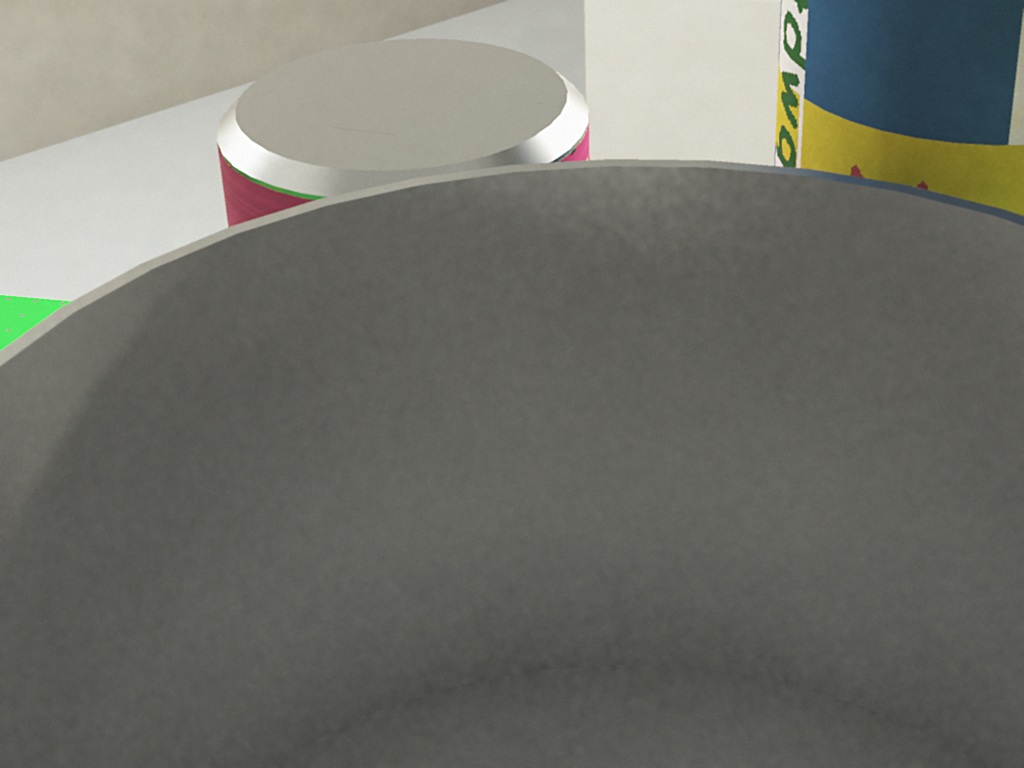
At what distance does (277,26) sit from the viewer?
122.42 inches

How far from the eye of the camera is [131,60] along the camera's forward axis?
2957mm

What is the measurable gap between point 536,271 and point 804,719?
0.11 m

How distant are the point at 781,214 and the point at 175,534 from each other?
119 millimetres

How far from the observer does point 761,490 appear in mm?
351

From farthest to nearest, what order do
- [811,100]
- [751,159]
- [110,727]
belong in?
[751,159] → [811,100] → [110,727]

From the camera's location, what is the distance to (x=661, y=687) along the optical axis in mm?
372

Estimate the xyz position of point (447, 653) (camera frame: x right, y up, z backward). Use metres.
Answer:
(-0.013, -0.054, -0.370)

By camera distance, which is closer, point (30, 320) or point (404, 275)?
point (404, 275)

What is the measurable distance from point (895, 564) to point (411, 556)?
3.62 inches

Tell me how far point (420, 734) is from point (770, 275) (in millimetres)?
115

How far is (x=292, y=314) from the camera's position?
0.32m

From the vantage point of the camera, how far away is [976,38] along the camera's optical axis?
0.31 m

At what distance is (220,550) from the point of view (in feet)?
1.08

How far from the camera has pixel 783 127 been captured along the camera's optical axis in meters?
0.35

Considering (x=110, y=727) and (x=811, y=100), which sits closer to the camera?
(x=110, y=727)

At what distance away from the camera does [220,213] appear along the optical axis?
269.4cm

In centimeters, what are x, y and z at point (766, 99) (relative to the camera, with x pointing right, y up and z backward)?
(35.4, 39.5, -256.0)

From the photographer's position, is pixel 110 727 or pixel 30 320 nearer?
pixel 110 727

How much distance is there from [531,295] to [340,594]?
0.226ft

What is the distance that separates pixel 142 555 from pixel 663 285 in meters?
0.10

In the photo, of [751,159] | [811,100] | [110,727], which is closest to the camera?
[110,727]

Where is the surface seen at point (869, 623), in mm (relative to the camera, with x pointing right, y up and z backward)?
(69, -46, -355)
